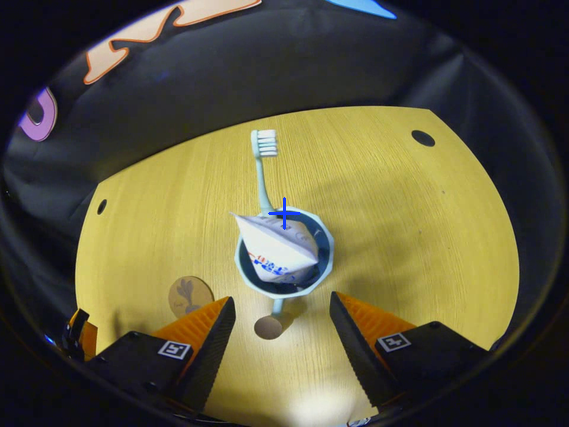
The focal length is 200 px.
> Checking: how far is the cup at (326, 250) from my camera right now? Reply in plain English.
From where the picture was taken, the cup at (326, 250) is about 137 millimetres away.
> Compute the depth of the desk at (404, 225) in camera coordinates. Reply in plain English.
The desk at (404, 225) appears at a camera distance of 225 millimetres.
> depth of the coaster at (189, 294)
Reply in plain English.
Measured from the camera, the coaster at (189, 294) is 218 millimetres away.
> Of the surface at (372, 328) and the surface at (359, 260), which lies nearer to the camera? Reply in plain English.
In the comparison between the surface at (372, 328) and the surface at (359, 260), the closer to the camera is the surface at (372, 328).
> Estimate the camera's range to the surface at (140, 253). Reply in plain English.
From the lens, the surface at (140, 253) is about 261 millimetres away.
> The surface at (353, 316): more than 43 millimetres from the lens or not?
yes
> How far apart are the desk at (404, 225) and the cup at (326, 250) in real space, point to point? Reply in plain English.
The 3D distance between the desk at (404, 225) and the cup at (326, 250) comes to 161 millimetres.
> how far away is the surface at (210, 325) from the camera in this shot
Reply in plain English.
The surface at (210, 325) sits 90 millimetres from the camera.
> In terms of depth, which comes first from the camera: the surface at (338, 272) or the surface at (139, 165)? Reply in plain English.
In this photo, of the surface at (338, 272) and the surface at (139, 165), the one closer to the camera is the surface at (338, 272).
